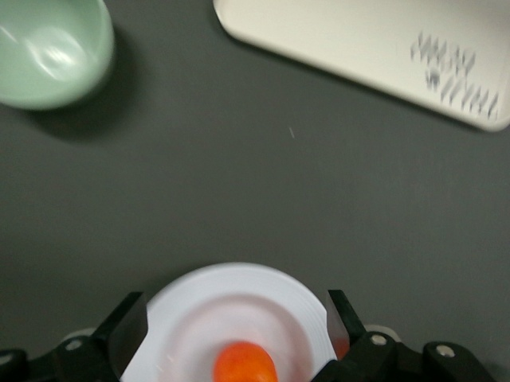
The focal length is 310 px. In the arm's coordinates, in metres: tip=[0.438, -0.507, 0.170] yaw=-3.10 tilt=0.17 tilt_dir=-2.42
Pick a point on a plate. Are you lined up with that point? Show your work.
Plate: at (221, 304)
Where the gripper would land: (227, 254)
Offset right in the image ≈ -0.007 m
Offset up in the image ≈ -0.050 m
Image right, in the arm's axes = (cos(yaw), sin(yaw)) = (cos(-3.10), sin(-3.10)) = (-0.999, -0.042)
Image up, in the arm's axes = (-sin(yaw), cos(yaw)) = (0.042, -0.999)
Move = offset right * image right + offset up * image up = -0.007 * (-0.999, -0.042) + (-0.050) * (0.042, -0.999) = (0.005, 0.050) m
Target = tip + move = (0.438, -0.507) + (0.005, 0.050) = (0.443, -0.457) m
Distance to move = sqrt(0.005^2 + 0.050^2) = 0.050 m
Lined up (within 0.02 m)? 0.050 >= 0.02, so no
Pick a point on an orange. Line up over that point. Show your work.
Orange: at (243, 361)
Where the gripper would land: (227, 254)
Offset right in the image ≈ 0.013 m
Offset up in the image ≈ -0.102 m
Image right, in the arm's axes = (cos(yaw), sin(yaw)) = (cos(-3.10), sin(-3.10)) = (-0.999, -0.042)
Image up, in the arm's axes = (-sin(yaw), cos(yaw)) = (0.042, -0.999)
Move = offset right * image right + offset up * image up = 0.013 * (-0.999, -0.042) + (-0.102) * (0.042, -0.999) = (-0.017, 0.101) m
Target = tip + move = (0.438, -0.507) + (-0.017, 0.101) = (0.421, -0.406) m
Distance to move = sqrt((-0.017)^2 + 0.101^2) = 0.102 m
Lined up to begin with (within 0.02 m)? 0.102 >= 0.02, so no
